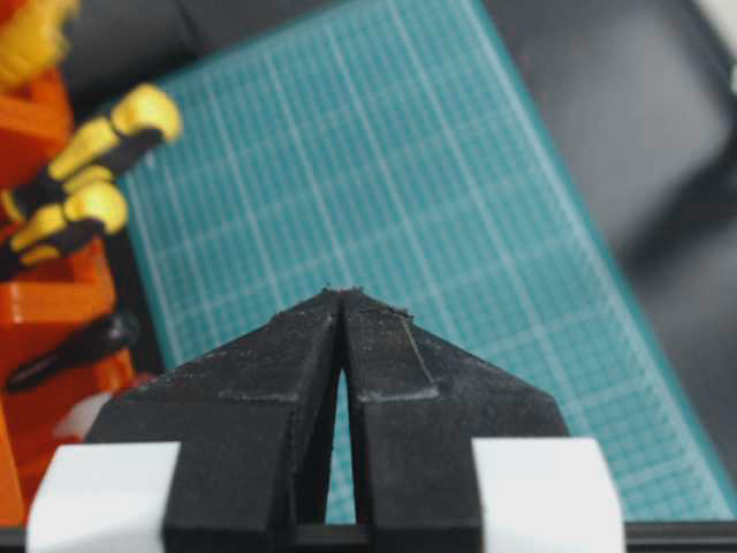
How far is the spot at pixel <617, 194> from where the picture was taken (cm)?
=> roughly 45.6 centimeters
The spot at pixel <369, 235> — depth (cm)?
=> roughly 48.7 centimeters
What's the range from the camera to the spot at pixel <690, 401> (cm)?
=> roughly 41.8 centimeters
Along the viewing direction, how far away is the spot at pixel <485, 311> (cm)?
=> roughly 45.5 centimeters
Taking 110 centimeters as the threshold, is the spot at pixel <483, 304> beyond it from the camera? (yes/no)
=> no
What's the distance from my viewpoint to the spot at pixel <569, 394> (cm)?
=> roughly 43.1 centimeters
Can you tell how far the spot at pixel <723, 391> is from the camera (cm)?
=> roughly 41.4 centimeters
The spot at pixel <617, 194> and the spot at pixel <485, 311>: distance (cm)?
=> roughly 11.0 centimeters
